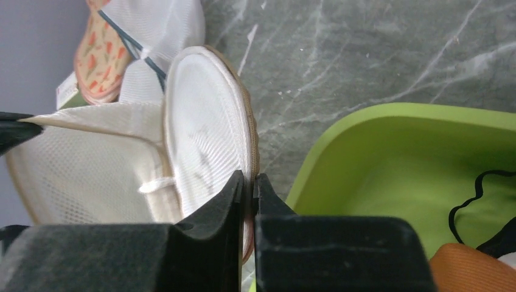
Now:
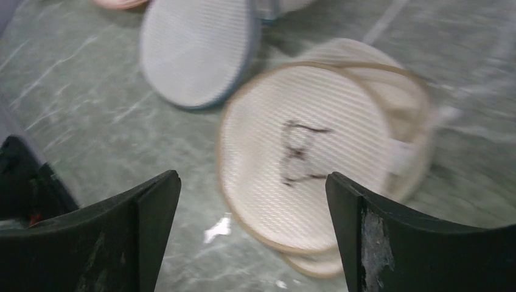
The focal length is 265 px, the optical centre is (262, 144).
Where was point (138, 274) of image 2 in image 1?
on the gripper
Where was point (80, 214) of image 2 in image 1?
on the gripper
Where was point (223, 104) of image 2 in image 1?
hidden
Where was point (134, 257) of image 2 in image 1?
on the gripper
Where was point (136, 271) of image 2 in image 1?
on the gripper
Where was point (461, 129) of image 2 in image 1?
[302, 120]
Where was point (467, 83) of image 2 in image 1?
[299, 85]
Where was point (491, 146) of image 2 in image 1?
[323, 126]
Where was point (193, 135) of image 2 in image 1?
hidden
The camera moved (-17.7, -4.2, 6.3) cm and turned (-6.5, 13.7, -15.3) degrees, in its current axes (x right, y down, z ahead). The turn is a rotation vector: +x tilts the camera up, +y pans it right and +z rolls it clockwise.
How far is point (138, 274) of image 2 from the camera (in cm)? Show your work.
In image 1: it moves with the camera, so can't triangulate
Depth by eye ≈ 10.0 cm
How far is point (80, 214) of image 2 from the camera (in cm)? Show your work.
In image 1: it moves with the camera, so can't triangulate
Depth by eye ≈ 8.6 cm
